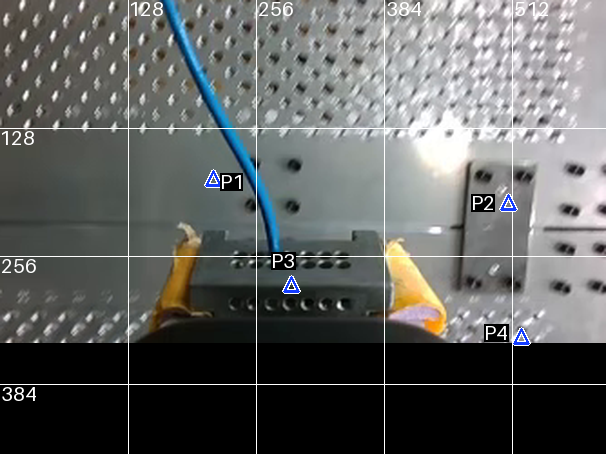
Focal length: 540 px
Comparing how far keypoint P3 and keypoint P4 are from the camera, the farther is keypoint P4.
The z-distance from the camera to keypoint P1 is 15.6 in.
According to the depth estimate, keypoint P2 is 16.3 in from the camera.
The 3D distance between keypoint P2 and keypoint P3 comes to 13.5 in.
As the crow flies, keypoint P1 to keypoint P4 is 10.6 in.
